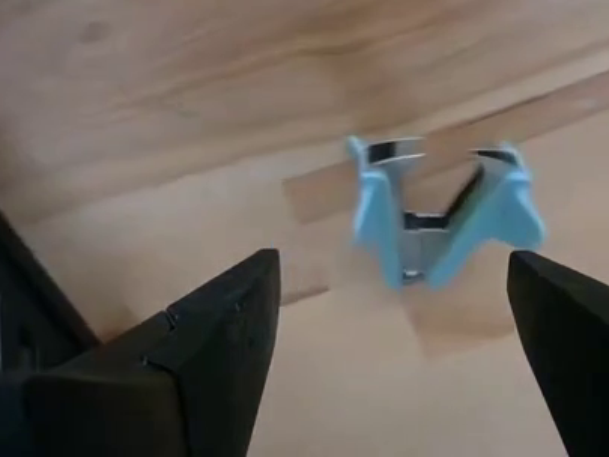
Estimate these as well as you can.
Measured left/right from the fingertips, the pale-blue staple remover at (421, 244) sits 0.012 m to the right.
To be level with the pale-blue staple remover at (421, 244), the gripper must still advance 0.039 m.
